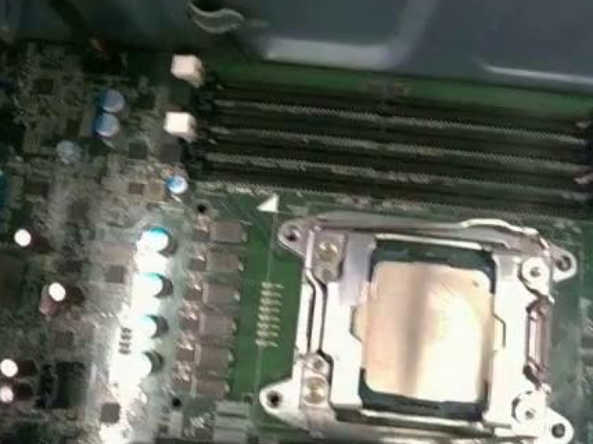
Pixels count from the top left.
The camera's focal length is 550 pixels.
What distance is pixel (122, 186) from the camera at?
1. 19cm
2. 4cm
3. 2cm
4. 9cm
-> 1
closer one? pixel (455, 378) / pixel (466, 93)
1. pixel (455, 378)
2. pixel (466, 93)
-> 1
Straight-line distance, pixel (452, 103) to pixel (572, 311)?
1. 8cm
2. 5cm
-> 1
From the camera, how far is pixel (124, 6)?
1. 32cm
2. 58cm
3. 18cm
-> 3
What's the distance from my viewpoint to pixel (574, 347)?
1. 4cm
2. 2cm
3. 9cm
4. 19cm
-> 4
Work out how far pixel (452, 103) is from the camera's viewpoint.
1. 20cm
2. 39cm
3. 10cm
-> 1
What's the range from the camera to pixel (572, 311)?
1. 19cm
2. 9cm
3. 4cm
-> 1
